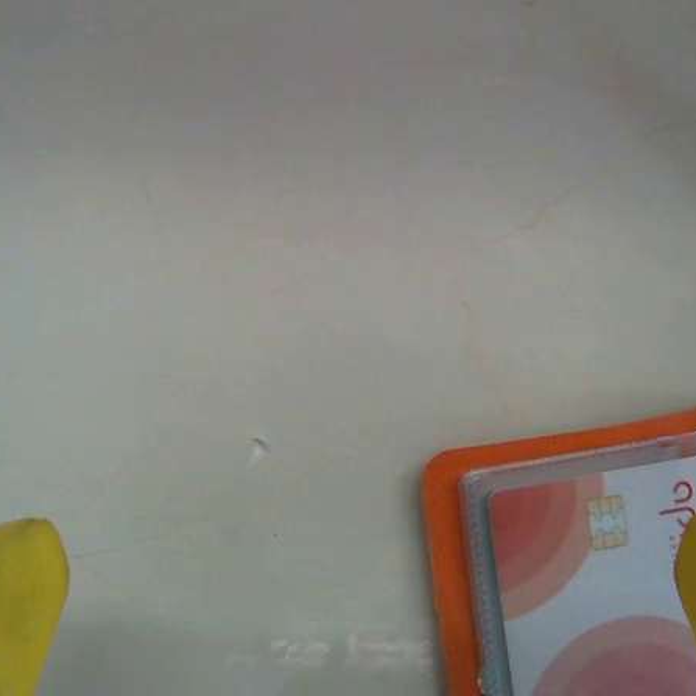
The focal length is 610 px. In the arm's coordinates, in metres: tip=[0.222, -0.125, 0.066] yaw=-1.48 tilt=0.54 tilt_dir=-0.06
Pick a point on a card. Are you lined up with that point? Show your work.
Card: pixel (584, 547)
Going straight down, the gripper lands at: (349, 486)
Error right in the picture: about 0.056 m
Error up in the picture: about -0.016 m
Picture right, in the arm's axes = (cos(yaw), sin(yaw)) = (cos(-1.48), sin(-1.48)) = (0.091, -0.996)
Picture up, in the arm's axes = (-sin(yaw), cos(yaw)) = (0.996, 0.091)
Move = error right * picture right + error up * picture up = 0.056 * (0.091, -0.996) + (-0.016) * (0.996, 0.091) = (-0.011, -0.057) m
Target = tip + move = (0.222, -0.125) + (-0.011, -0.057) = (0.211, -0.182) m
Length of the move = sqrt((-0.011)^2 + (-0.057)^2) = 0.058 m
Lined up (within 0.02 m)? 0.058 >= 0.02, so no
